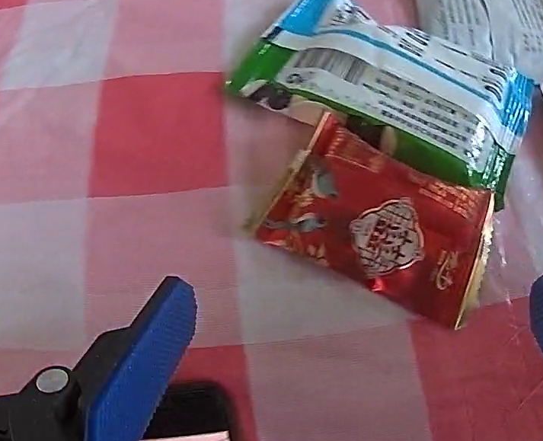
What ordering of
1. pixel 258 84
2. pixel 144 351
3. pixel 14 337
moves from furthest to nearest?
1. pixel 258 84
2. pixel 14 337
3. pixel 144 351

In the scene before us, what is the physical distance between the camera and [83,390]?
0.079 metres

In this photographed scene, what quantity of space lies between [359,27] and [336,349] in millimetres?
126

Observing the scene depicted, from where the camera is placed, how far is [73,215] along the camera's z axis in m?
0.168

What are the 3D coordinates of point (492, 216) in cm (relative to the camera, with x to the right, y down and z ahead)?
(8.2, 0.0, 16.2)

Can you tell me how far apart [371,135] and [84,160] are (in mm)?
113

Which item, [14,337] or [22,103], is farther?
[22,103]

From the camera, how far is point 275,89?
0.593 ft

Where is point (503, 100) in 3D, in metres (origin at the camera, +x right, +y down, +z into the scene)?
(0.096, -0.049, 0.175)

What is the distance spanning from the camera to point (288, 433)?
0.460 feet

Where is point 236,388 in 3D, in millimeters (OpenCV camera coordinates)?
(-13, 55, 146)

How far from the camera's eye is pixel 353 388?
0.479ft

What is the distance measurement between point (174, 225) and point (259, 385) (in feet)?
0.206

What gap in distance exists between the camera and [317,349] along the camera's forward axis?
0.496ft

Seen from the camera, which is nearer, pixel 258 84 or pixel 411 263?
pixel 411 263

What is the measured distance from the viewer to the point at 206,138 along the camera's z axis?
0.595ft

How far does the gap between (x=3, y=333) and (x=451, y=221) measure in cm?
16.6

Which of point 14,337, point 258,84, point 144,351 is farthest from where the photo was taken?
point 258,84

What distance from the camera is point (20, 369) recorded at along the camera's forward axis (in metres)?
0.145

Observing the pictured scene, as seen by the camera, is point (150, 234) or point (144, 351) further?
point (150, 234)

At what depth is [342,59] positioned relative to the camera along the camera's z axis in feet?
0.574

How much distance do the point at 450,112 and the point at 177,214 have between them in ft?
0.361

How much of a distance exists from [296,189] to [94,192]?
7.8 centimetres
